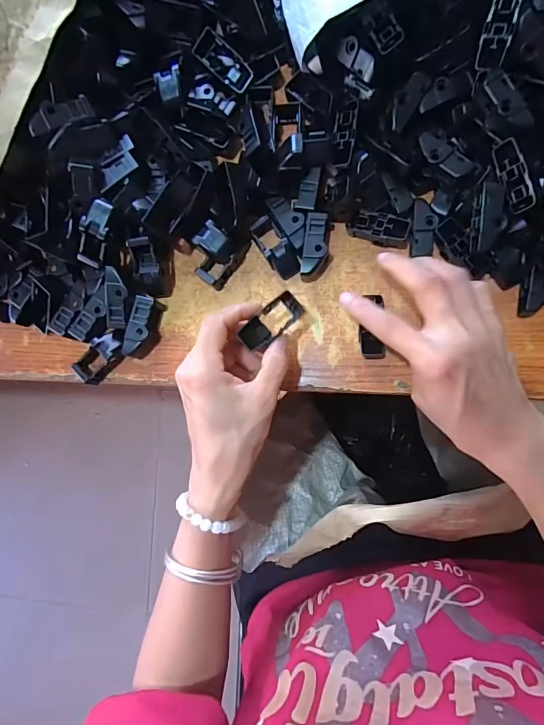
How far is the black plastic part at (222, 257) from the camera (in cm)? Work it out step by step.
Endpoints: (243, 230), (203, 281)
Real size ≈ 5.2 cm
Size in pixels = sqrt((243 - 203)^2 + (281 - 230)^2) = 65 px
Focal length ≈ 410 px
Distance from the camera = focal length * real size / size in pixels = 410 * 5.2 / 65 = 32.8 cm
